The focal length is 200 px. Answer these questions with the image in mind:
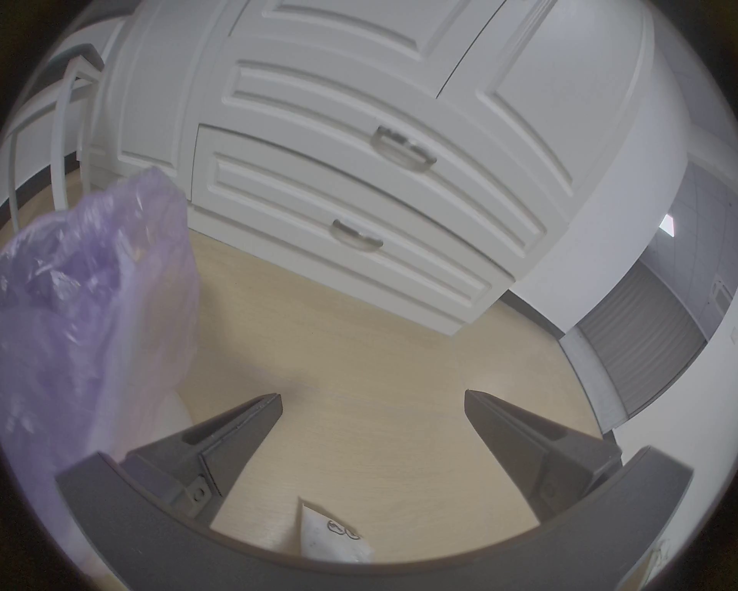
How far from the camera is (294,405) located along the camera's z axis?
0.899 ft

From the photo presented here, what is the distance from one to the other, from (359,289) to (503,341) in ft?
2.482

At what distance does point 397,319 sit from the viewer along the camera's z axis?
0.538 m

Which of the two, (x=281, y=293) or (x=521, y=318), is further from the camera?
(x=521, y=318)

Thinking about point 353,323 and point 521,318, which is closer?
point 353,323

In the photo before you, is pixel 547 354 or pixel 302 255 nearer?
pixel 302 255

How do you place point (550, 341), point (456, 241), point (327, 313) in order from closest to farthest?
point (456, 241), point (327, 313), point (550, 341)

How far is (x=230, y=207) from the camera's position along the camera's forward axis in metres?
0.357

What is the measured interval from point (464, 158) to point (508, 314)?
1160mm

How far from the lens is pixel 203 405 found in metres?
0.205

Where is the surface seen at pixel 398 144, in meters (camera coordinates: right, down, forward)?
(0.048, -0.248, 0.274)

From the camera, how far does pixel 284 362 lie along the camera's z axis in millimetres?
316

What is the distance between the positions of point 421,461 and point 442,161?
1.726ft

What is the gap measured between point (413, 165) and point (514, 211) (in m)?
0.223

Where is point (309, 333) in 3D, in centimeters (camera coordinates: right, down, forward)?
(-11.8, 7.2, 38.2)

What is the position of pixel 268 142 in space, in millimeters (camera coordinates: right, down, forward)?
(-180, -275, 277)

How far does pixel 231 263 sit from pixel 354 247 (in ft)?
0.944

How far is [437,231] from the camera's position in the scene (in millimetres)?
374

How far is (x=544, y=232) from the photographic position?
1.122 feet

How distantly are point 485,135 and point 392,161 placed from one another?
0.170m

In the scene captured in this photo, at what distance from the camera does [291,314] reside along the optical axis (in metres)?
0.392

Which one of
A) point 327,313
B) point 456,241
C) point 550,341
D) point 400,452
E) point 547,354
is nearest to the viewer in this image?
point 400,452

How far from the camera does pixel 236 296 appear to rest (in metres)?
0.354
